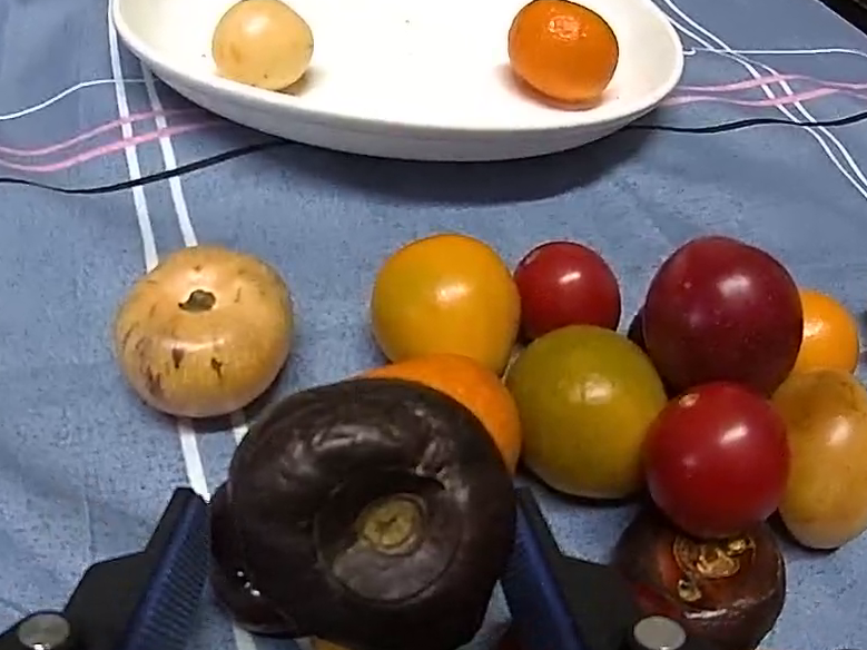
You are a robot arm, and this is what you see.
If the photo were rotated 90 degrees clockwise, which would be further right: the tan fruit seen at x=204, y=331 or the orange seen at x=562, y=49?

The orange

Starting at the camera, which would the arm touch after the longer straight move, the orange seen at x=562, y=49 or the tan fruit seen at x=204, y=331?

The orange

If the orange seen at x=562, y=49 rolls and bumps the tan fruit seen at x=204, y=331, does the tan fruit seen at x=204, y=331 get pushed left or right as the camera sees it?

Left

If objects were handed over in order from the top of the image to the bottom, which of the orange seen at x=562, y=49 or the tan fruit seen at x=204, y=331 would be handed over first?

The orange

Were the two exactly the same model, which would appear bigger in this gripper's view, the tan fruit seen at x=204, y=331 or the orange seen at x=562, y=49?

The tan fruit

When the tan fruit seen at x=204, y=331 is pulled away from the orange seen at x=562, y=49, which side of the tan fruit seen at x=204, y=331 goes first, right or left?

Left

